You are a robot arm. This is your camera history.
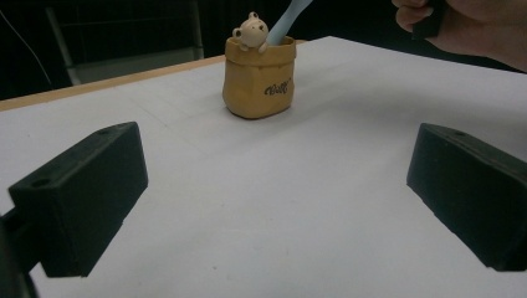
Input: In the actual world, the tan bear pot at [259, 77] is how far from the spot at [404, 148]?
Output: 161 mm
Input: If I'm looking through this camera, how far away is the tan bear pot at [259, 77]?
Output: 277 mm
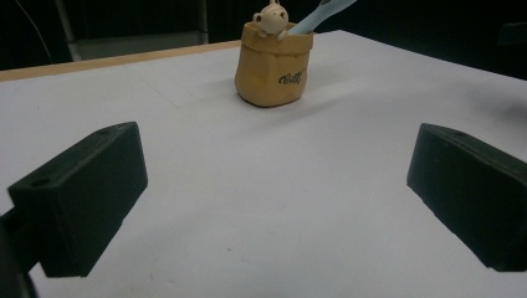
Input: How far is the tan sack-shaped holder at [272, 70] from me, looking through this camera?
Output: 276 mm
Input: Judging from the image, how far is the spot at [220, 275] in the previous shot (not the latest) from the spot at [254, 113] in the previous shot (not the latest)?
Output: 183 mm
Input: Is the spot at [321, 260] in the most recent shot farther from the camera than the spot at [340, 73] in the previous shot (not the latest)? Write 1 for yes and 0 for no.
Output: 0
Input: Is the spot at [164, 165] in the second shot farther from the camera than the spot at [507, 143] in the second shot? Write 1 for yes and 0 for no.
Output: 0
